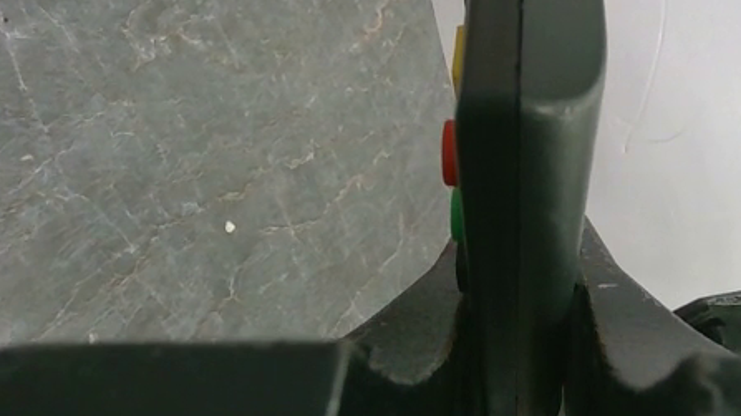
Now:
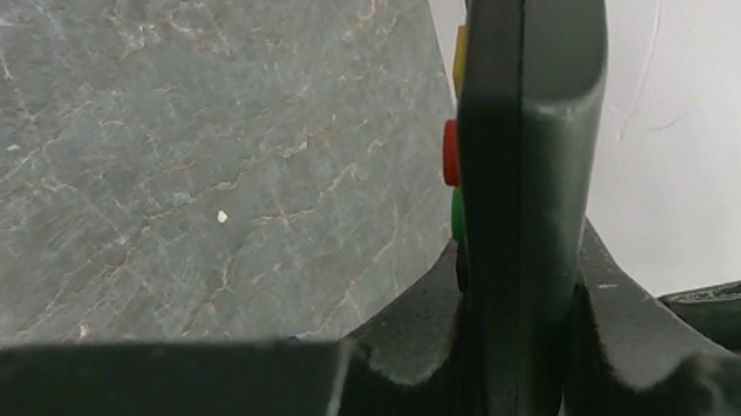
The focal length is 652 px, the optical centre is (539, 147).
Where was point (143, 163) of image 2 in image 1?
[153, 173]
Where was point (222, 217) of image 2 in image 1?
[230, 228]
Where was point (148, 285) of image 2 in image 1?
[156, 295]
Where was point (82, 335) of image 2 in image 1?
[90, 342]
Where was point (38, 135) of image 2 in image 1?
[51, 145]
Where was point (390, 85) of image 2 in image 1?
[396, 97]
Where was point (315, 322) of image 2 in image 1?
[321, 332]
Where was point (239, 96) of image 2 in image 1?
[247, 108]
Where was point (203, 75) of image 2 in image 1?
[212, 86]
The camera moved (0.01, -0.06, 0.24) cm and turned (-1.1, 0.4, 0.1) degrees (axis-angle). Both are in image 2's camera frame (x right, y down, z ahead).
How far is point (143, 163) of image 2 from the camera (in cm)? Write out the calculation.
Match in image 1: (153, 173)
Lens distortion: small
Without the rotation = (153, 173) rotated by (1.1, -0.4, -0.1) degrees = (147, 161)
Parallax in x = 147 − 143 = 4 px, too small to triangulate
Depth by eye ≈ 29.5 cm
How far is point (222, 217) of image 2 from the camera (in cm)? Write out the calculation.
Match in image 1: (230, 228)
Lens distortion: small
Without the rotation = (230, 228) rotated by (1.1, -0.4, -0.1) degrees = (225, 216)
Parallax in x = 225 − 222 = 3 px, too small to triangulate
Depth by eye ≈ 33.9 cm
